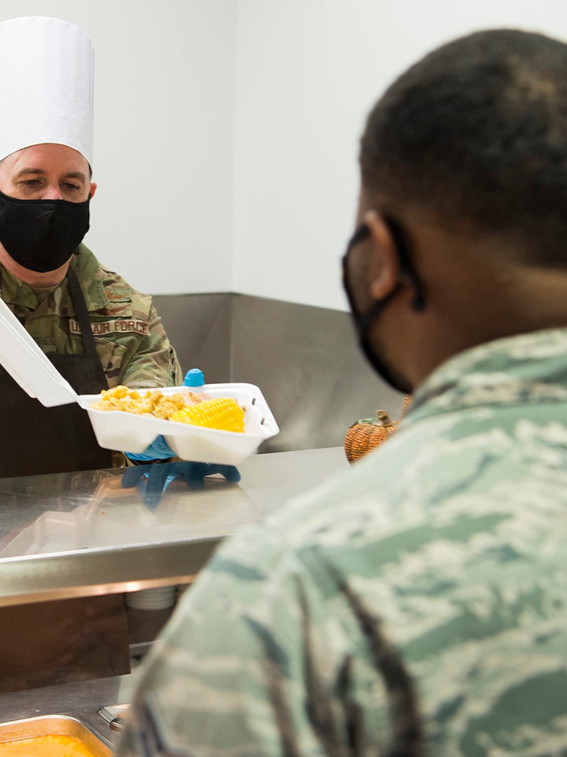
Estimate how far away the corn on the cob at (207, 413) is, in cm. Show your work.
Edges: (171, 415), (244, 426)
True size ≈ 11.5 cm
Apparent size = √((244 − 171)² + (426 − 415)²) = 74 px
Focal length ≈ 930 px
Depth = focal length × true size ÷ apparent size = 930 × 11.5 ÷ 74 = 144.5 cm
